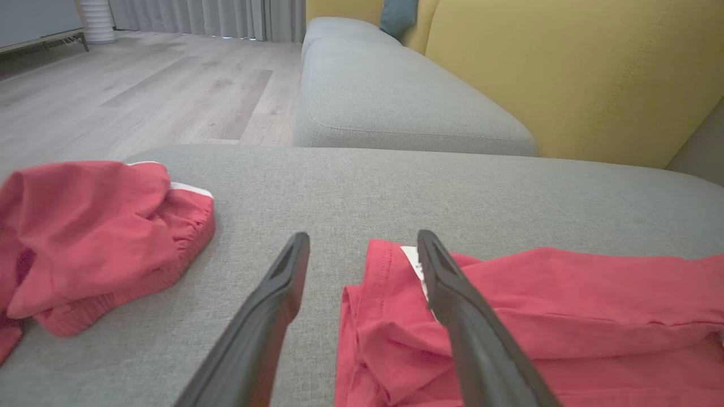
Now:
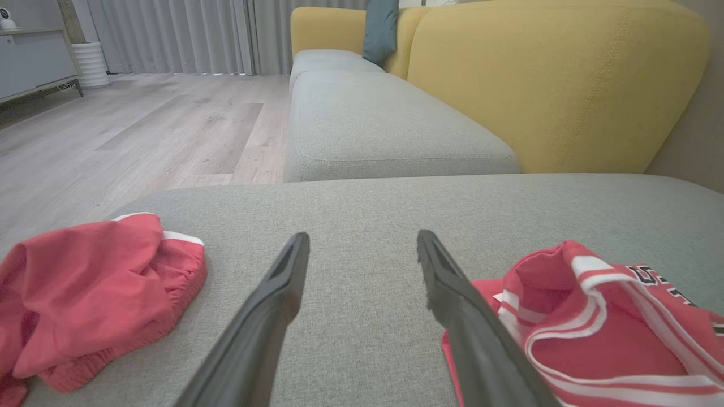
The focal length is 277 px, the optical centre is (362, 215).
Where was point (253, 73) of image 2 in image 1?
[264, 39]
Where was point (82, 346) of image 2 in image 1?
[82, 288]
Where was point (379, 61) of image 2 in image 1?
[396, 33]
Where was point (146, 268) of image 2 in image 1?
[153, 214]
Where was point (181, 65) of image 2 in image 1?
[190, 25]
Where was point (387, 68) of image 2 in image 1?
[404, 41]
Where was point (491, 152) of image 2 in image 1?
[510, 134]
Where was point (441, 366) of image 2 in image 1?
hidden
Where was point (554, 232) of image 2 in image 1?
[577, 216]
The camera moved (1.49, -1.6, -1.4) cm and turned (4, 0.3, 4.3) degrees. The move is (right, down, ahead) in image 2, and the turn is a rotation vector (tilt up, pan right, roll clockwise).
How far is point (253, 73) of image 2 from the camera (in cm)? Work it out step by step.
In image 1: (264, 39)
Lens distortion: small
Corrected for the turn = (264, 39) rotated by (-4, -0.3, -4.3) degrees = (255, 72)
Disparity in x = 255 − 253 = 2 px, too small to triangulate
Depth ≈ 321.6 cm
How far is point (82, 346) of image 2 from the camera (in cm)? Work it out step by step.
In image 1: (82, 288)
Lens distortion: too large to triangulate
Depth ≈ 15.2 cm
